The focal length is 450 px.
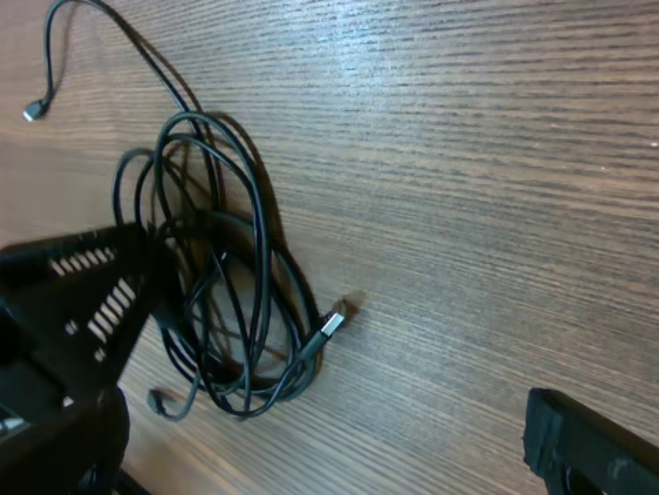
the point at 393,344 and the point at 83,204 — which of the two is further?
the point at 83,204

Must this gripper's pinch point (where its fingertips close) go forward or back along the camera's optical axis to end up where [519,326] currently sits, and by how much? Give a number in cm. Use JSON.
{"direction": "forward", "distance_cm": 5.9}

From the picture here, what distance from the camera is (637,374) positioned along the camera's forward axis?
135 millimetres

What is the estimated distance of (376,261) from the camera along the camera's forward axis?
183 millimetres

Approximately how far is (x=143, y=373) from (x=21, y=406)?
172 millimetres

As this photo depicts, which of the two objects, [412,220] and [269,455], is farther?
[269,455]

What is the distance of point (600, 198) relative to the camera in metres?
0.127

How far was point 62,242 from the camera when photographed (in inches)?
9.99

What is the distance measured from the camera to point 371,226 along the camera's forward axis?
0.180 metres

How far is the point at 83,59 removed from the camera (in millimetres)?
276

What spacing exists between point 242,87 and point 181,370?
20.8cm

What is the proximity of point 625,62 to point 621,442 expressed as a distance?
96 millimetres

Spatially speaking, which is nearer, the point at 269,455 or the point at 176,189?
the point at 176,189

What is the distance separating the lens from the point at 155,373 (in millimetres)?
349

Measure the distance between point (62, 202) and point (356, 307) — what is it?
287 millimetres

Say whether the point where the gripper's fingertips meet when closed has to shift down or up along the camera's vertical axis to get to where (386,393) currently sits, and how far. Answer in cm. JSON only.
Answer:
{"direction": "down", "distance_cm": 3.2}

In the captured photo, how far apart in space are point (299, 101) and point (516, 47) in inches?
3.39

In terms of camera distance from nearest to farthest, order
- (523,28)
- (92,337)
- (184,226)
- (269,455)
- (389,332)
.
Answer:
(523,28), (389,332), (92,337), (184,226), (269,455)

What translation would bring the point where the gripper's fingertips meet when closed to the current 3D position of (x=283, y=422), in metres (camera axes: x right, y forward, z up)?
(-0.028, 0.167, -0.068)

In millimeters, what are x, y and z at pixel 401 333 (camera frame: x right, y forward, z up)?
(30, 187, -36)

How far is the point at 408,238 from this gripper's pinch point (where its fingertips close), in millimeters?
90

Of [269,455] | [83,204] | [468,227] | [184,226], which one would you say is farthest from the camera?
[83,204]

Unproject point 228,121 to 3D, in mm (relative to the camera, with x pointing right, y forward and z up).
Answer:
(-48, 212, 60)

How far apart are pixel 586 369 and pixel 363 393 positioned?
0.101 metres

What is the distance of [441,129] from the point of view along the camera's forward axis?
0.150 meters

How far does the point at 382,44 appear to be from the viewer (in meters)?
0.154

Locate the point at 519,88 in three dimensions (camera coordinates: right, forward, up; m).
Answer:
(0.057, 0.131, 0.047)
